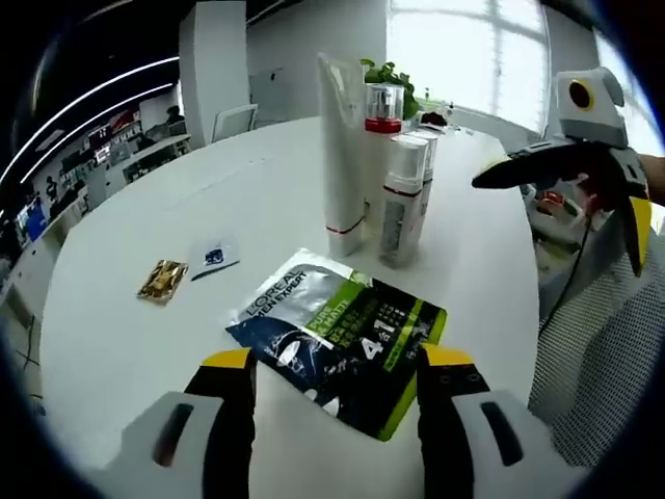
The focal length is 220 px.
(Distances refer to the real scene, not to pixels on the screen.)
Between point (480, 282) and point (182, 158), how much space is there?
3.418ft

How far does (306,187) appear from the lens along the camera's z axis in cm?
36.4

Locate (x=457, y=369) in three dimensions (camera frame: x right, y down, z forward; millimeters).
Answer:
(54, 54, 76)

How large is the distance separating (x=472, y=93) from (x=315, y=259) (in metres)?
2.410

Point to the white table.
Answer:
(125, 311)

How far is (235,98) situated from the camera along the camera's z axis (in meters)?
2.131

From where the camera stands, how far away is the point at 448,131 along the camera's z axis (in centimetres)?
98.4

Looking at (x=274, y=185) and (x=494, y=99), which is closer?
(x=274, y=185)

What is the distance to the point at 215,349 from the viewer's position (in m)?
0.147

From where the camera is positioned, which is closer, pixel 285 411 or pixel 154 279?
pixel 285 411

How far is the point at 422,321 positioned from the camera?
16.4 cm

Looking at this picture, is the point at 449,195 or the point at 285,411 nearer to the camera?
the point at 285,411

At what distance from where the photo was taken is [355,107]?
5.91 inches

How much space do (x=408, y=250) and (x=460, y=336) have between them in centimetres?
9.6

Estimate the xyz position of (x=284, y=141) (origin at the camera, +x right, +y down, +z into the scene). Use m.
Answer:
(-0.181, -0.362, 0.670)

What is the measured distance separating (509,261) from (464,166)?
38.0 cm

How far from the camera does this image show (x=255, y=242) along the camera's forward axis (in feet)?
0.825

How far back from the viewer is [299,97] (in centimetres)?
247.3
